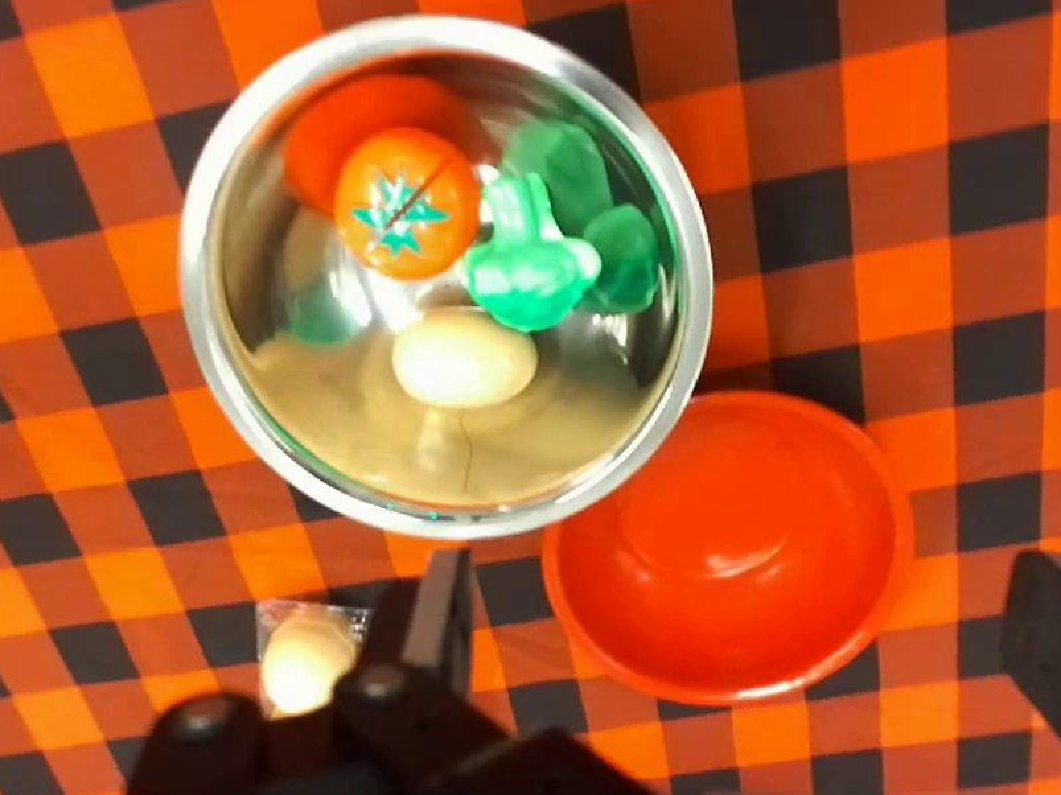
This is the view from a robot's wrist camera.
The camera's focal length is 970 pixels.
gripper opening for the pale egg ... 0.045 meters
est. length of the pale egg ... 0.064 meters
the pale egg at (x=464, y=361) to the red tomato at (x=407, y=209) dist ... 0.072 meters
